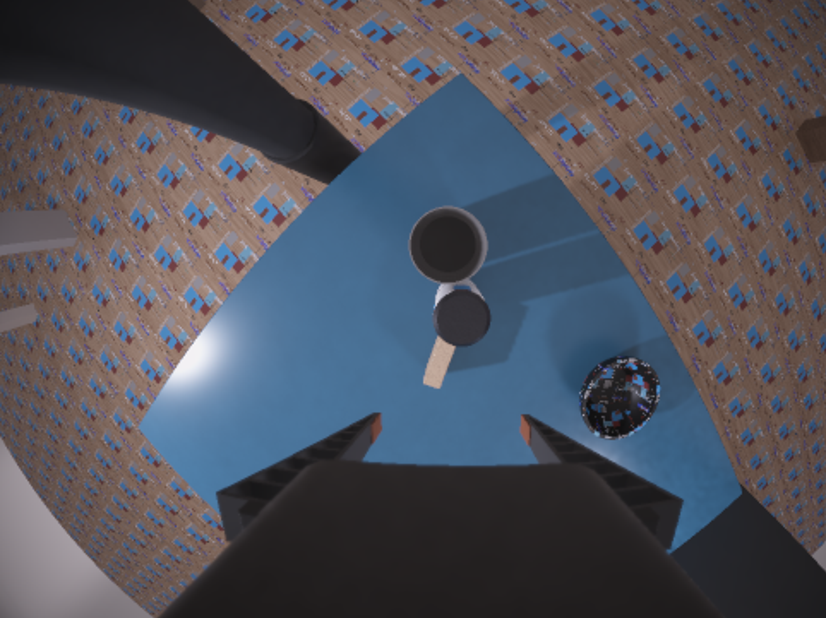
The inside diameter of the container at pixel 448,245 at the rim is 7.0 cm.
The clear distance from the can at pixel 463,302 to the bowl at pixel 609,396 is 16.6 cm.
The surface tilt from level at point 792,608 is 90°.
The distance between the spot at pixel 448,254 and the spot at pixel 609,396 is 30.2 cm.
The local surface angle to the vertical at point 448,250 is 90°.
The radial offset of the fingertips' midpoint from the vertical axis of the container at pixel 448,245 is 7.4 cm.
